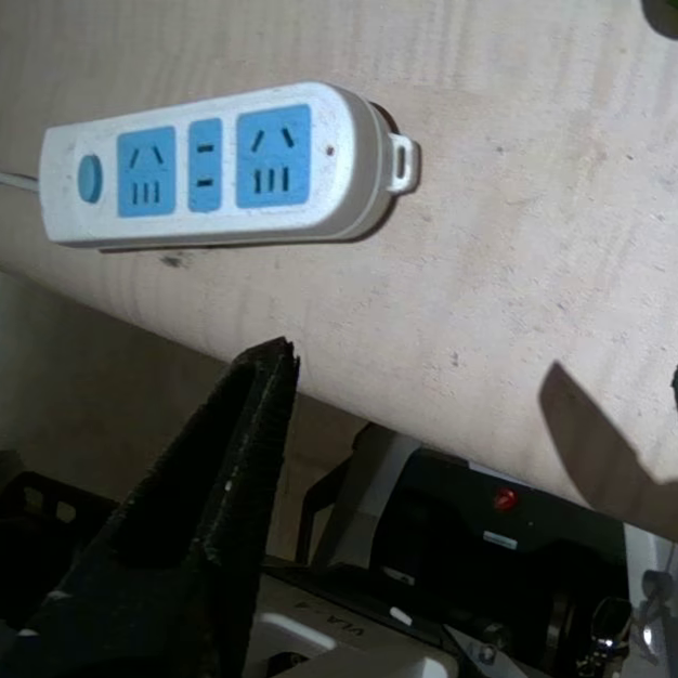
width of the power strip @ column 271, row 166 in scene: 53 mm
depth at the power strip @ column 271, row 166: 249 mm
